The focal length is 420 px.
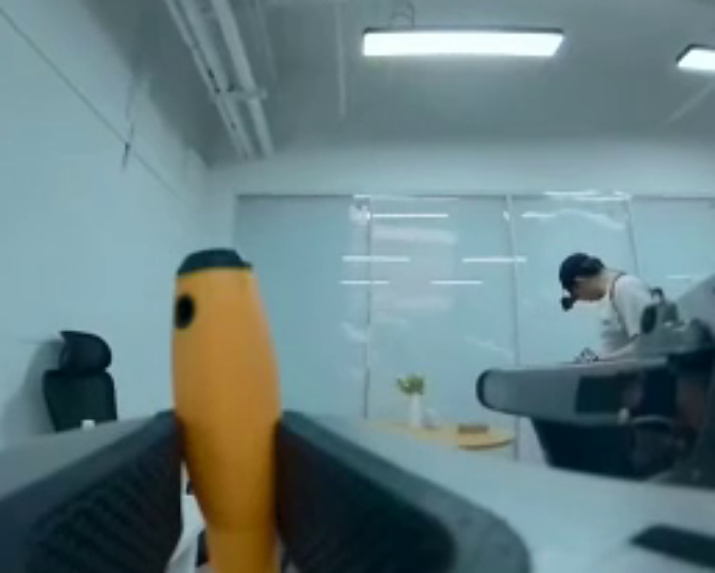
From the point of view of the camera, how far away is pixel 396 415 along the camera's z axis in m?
3.103

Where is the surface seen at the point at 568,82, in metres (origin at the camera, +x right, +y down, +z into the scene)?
(2.068, -1.792, 3.651)

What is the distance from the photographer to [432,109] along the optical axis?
351.0cm

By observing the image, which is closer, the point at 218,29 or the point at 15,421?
the point at 15,421

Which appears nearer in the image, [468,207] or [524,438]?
[524,438]

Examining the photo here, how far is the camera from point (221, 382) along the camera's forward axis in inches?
3.95

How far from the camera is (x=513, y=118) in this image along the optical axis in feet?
11.663

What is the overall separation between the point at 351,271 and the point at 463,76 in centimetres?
205.5

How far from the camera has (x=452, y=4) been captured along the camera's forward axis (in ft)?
8.817

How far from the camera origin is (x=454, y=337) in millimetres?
3231

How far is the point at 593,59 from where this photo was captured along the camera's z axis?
335.5 centimetres

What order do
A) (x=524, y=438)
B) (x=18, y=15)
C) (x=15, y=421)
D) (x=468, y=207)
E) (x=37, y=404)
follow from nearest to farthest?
(x=18, y=15), (x=15, y=421), (x=37, y=404), (x=524, y=438), (x=468, y=207)

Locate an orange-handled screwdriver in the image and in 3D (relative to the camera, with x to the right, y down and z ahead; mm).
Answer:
[229,449], at (-30, 42, 102)

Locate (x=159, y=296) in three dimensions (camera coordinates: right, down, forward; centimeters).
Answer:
(-123.0, 9.1, 245.7)

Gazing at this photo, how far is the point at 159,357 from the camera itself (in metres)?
2.502

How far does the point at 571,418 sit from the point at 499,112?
12.630 feet

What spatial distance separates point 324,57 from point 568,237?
2.507 m

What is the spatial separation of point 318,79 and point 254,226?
1491 mm
